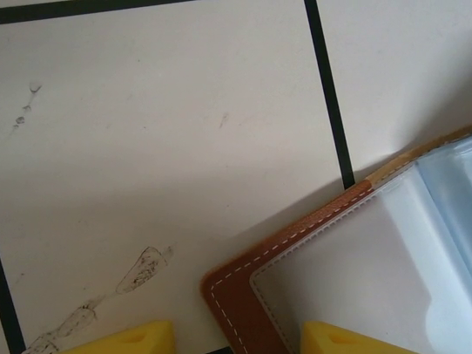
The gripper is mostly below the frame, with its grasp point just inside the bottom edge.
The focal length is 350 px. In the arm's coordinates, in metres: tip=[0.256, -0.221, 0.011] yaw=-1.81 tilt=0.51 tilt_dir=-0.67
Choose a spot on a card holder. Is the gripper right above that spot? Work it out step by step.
Card holder: at (239, 305)
Where the gripper would land: (235, 332)
Error right in the picture ≈ 0.002 m
Error up in the picture ≈ 0.008 m
Picture right, in the arm's axes = (cos(yaw), sin(yaw)) = (cos(-1.81), sin(-1.81)) = (-0.237, -0.972)
Picture up, in the arm's axes = (-sin(yaw), cos(yaw)) = (0.972, -0.237)
Move = error right * picture right + error up * picture up = 0.002 * (-0.237, -0.972) + 0.008 * (0.972, -0.237) = (0.007, -0.004) m
New position = tip + move = (0.256, -0.221) + (0.007, -0.004) = (0.263, -0.225) m
Distance to move = sqrt(0.007^2 + (-0.004)^2) = 0.008 m
Lined up (within 0.02 m)? 0.008 < 0.02, so yes
